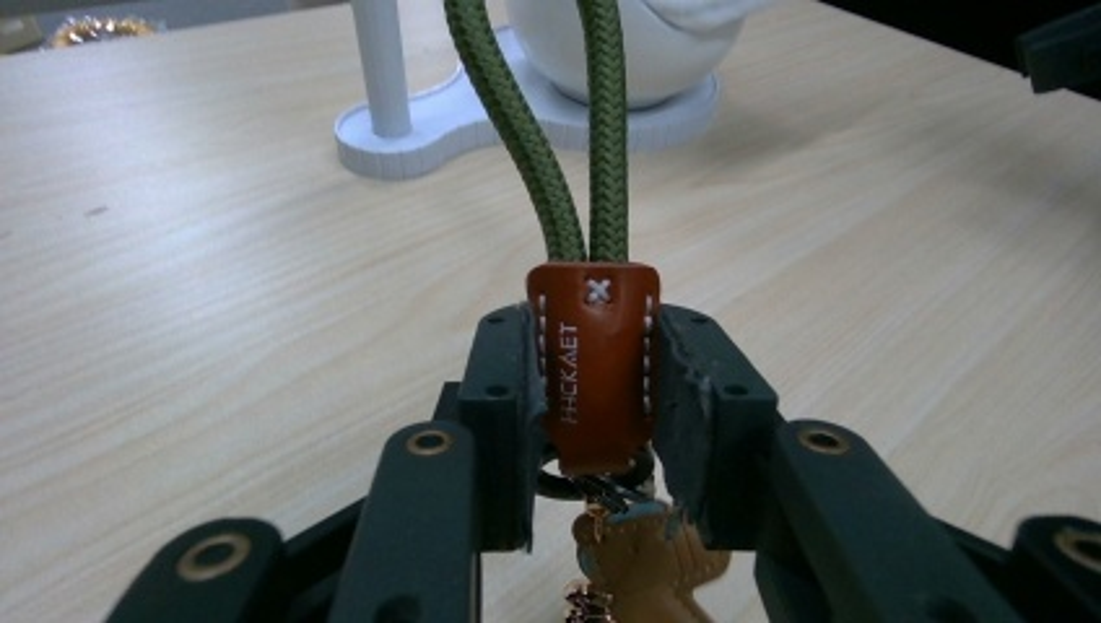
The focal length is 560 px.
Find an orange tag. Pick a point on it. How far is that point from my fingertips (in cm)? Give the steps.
Where the fingertips would meet: at (601, 343), depth ~ 11.2 cm
Orange tag: at (593, 302), depth ~ 8.4 cm
Ahead = object depth - fingertip depth = 8.4 - 11.2 = -2.8 cm
Right of the fingertips ~ -0.4 cm
Down from the fingertips ~ -0.8 cm
Distance = sqrt(ahead**2 + right**2 + down**2) = sqrt((-2.8)**2 + (-0.4)**2 + (-0.8)**2) = 2.9 cm
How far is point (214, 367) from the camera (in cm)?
19.5
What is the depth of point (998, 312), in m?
0.25
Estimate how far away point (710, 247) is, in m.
0.26
